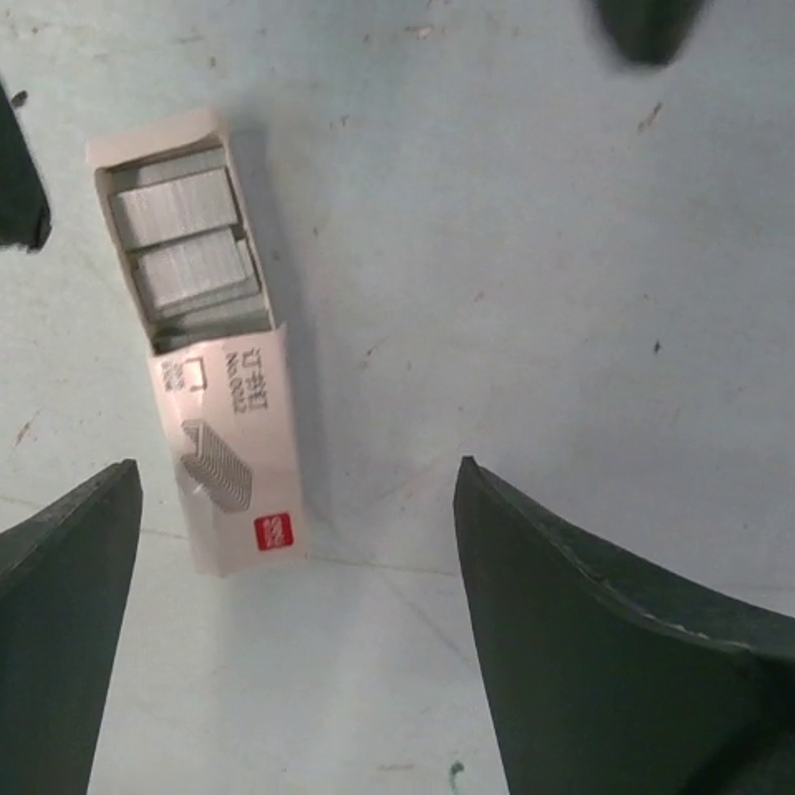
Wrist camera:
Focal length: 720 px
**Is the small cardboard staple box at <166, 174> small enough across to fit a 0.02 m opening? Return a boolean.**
false

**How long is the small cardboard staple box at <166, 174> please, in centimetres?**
roughly 9.8 cm

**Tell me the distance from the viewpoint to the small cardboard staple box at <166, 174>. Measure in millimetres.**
roughly 158 mm

